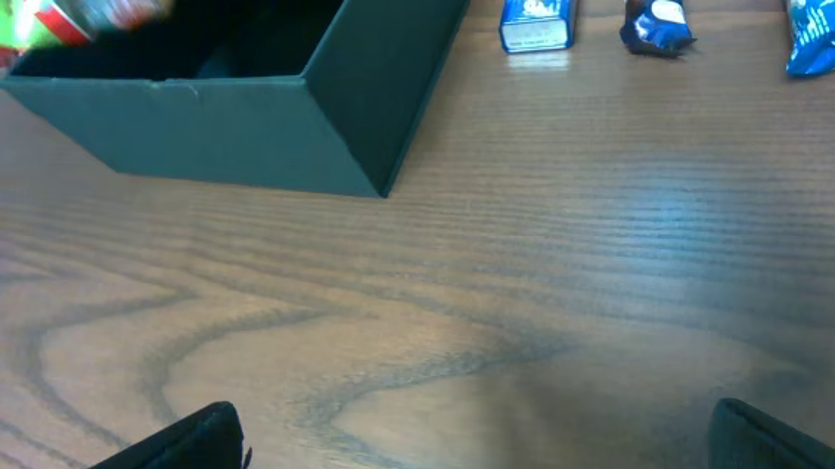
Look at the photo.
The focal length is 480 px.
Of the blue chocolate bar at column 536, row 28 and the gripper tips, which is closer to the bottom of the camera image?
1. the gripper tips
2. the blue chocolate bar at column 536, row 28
1
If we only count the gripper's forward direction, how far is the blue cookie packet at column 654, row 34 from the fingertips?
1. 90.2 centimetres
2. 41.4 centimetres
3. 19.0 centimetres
3
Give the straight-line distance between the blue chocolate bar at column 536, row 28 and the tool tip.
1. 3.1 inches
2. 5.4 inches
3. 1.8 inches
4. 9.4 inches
4
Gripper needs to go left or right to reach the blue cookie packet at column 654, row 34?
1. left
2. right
2
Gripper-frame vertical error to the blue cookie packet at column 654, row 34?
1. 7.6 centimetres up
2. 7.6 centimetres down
1
